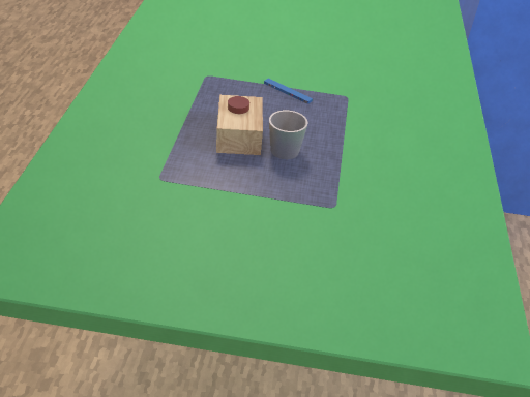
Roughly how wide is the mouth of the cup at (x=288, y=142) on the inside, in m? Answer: Approximately 0.047 meters
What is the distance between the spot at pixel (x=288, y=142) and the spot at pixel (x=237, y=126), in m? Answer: Approximately 0.070 meters
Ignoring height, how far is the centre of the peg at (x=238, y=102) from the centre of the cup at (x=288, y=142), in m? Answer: Approximately 0.077 meters
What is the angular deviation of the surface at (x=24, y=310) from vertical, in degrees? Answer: Approximately 0°
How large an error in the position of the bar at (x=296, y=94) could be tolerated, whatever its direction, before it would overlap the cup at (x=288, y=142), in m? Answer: Approximately 0.106 meters
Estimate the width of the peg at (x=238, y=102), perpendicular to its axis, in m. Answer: Approximately 0.030 meters
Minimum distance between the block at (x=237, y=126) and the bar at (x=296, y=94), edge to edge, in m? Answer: Approximately 0.085 meters
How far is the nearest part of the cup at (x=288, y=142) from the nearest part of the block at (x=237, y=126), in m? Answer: Approximately 0.009 meters
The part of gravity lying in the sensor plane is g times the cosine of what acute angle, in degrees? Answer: Approximately 41°
